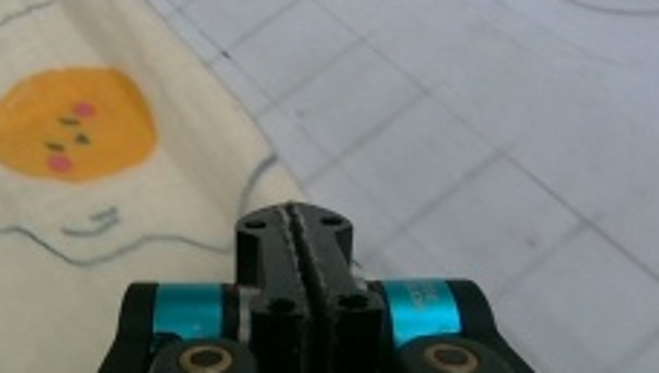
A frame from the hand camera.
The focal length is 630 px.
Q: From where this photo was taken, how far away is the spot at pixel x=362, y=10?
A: 145mm
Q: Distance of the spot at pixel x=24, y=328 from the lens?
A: 107mm
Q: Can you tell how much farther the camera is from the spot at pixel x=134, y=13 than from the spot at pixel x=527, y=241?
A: 21mm
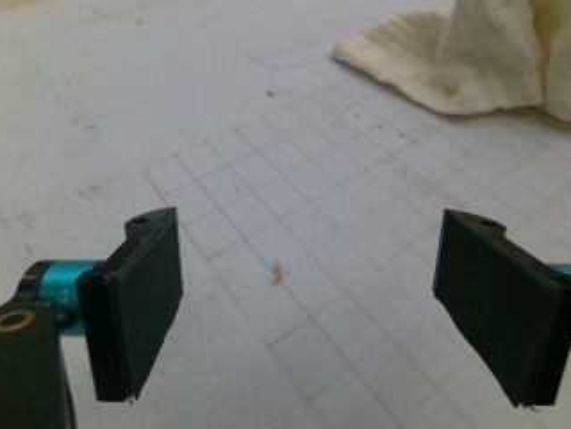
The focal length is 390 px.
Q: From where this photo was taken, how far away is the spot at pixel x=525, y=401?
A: 73mm
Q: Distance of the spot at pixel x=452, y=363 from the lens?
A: 147mm
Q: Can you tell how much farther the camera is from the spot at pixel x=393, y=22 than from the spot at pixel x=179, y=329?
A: 134mm
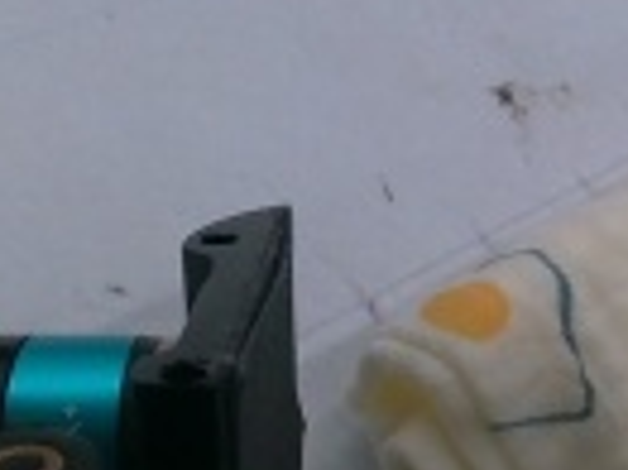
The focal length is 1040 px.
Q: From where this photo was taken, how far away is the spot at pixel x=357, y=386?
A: 123mm
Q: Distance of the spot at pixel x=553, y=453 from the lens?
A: 111mm
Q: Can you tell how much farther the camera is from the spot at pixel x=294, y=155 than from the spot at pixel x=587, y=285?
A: 38mm
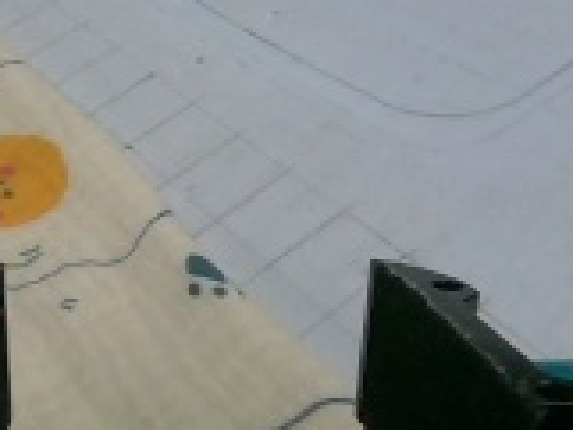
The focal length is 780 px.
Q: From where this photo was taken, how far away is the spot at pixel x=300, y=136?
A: 214mm
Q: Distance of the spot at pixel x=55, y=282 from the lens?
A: 177mm
